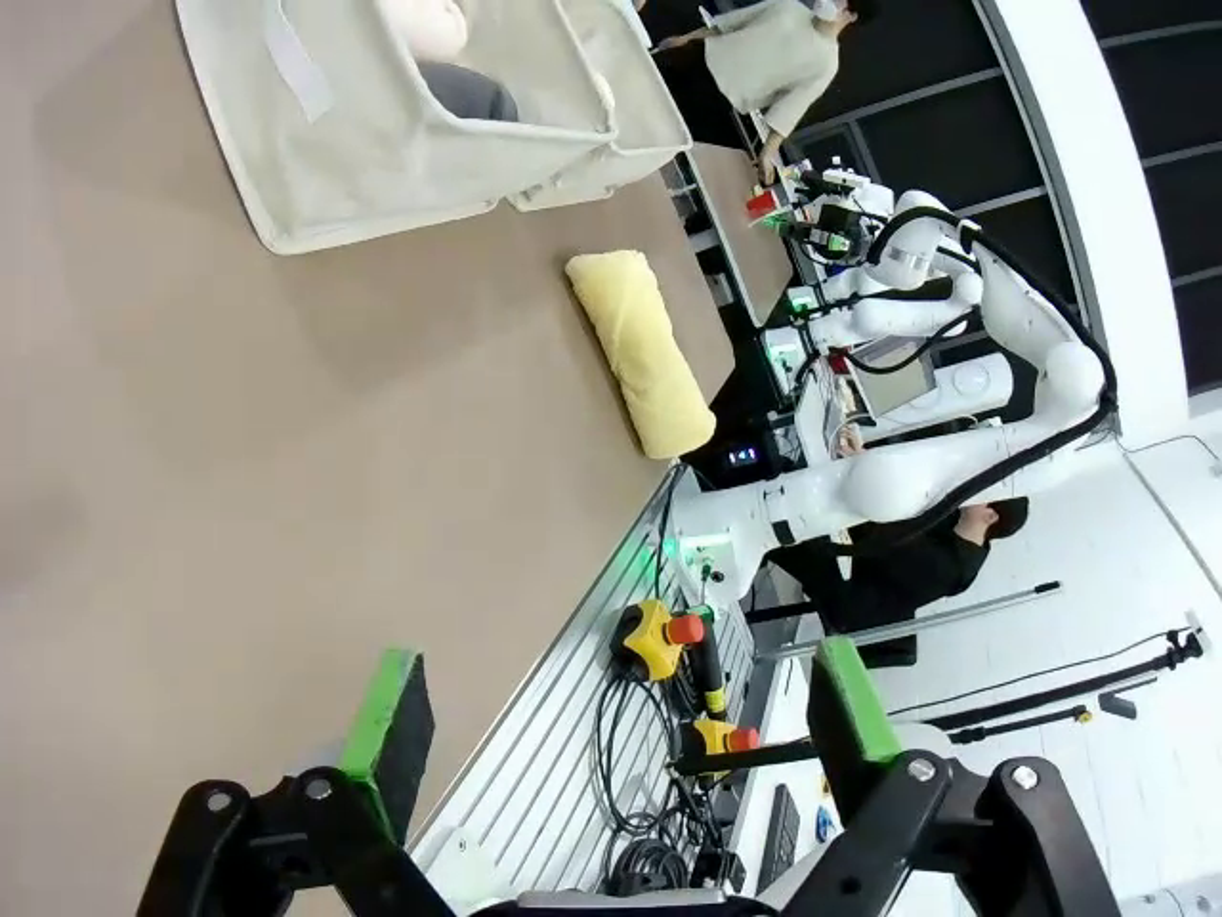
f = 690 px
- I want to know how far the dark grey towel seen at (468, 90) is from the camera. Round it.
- 45 centimeters
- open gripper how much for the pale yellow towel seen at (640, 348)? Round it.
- 7 centimeters
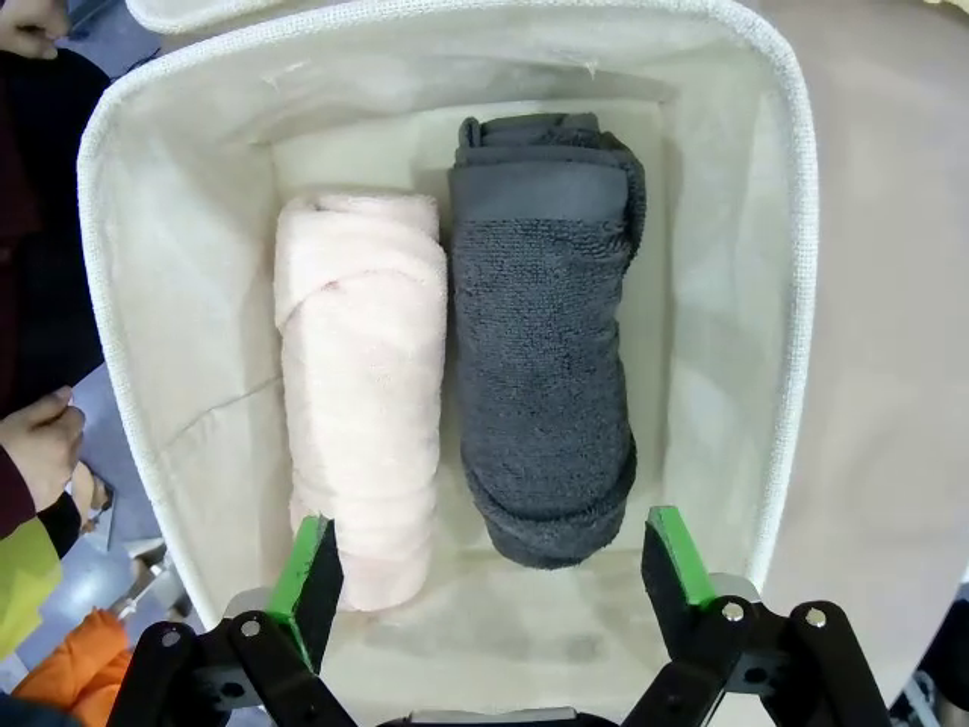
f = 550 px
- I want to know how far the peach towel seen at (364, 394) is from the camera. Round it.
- 23 centimeters
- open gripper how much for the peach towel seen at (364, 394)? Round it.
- 7 centimeters
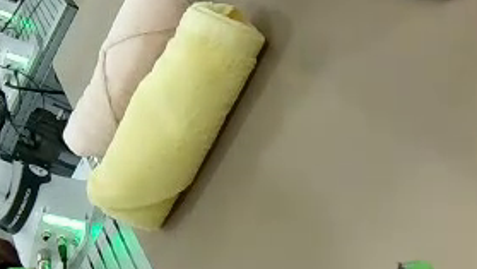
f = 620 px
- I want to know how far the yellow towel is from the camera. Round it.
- 54 centimeters
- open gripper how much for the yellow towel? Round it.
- 9 centimeters
